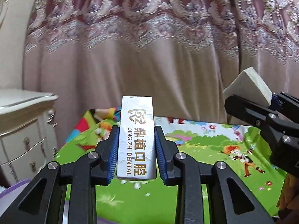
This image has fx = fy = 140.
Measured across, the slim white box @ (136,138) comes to 3cm.
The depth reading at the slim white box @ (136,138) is 11cm.
